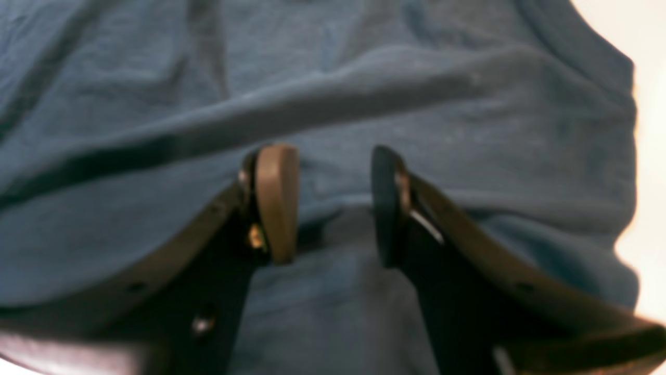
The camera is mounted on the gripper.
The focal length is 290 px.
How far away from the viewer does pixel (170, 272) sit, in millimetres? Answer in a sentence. The estimated depth of pixel (170, 272) from the camera is 57 mm.
